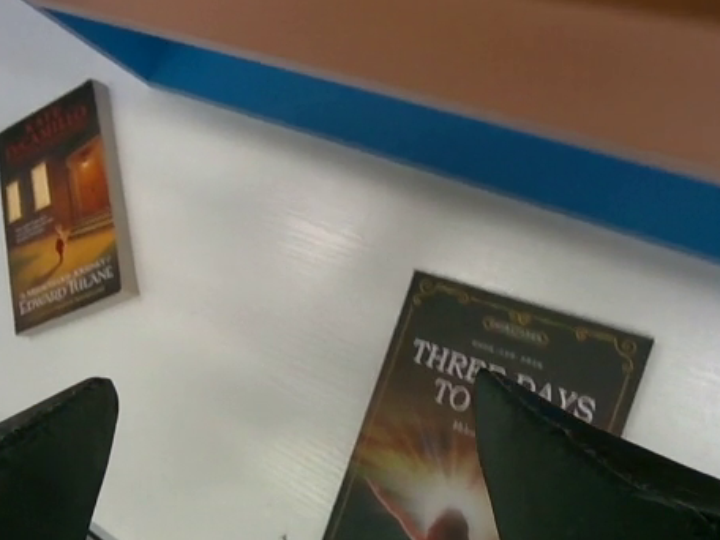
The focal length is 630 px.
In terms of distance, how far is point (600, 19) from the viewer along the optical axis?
258mm

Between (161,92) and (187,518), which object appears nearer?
(187,518)

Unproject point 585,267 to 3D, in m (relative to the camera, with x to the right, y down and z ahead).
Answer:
(0.133, -0.001, 0.380)

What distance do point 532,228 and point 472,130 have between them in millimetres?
74

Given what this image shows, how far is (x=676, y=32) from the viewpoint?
24.7 cm

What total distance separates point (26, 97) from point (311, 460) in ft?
1.459

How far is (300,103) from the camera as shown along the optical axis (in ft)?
1.509

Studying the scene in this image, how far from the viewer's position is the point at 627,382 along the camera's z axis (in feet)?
1.159

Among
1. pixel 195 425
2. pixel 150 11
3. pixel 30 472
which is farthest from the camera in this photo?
pixel 195 425

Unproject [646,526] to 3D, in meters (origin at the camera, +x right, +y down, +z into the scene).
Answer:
(0.033, 0.030, 0.072)

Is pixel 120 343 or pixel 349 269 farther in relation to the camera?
pixel 120 343

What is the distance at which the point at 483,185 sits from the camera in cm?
40.6

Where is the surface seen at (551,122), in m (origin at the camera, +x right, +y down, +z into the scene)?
(0.077, -0.059, 0.260)

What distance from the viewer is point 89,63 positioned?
0.560 m

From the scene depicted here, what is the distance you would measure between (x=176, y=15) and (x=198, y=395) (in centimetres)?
26.3

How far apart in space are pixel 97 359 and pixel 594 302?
0.380m

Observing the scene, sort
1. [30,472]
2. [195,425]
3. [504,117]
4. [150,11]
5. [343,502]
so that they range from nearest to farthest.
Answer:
[30,472], [504,117], [150,11], [343,502], [195,425]

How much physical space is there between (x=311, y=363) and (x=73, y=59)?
1.232ft

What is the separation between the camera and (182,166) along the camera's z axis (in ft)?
1.647

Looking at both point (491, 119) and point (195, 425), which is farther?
point (195, 425)

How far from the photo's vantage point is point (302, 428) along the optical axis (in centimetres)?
42.5

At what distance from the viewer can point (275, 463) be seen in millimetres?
427

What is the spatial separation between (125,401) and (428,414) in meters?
0.249
